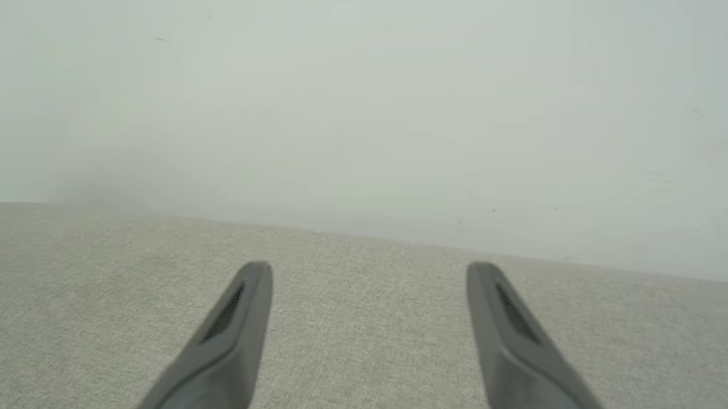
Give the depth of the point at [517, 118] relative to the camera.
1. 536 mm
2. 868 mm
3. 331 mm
1
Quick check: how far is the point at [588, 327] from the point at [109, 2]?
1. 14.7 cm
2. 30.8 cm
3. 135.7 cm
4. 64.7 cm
4
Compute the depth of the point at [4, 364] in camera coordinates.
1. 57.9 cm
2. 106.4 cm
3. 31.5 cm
3
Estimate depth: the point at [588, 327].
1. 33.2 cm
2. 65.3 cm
1
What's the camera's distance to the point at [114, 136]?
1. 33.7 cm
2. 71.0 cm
2
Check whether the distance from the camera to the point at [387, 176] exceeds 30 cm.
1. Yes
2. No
1
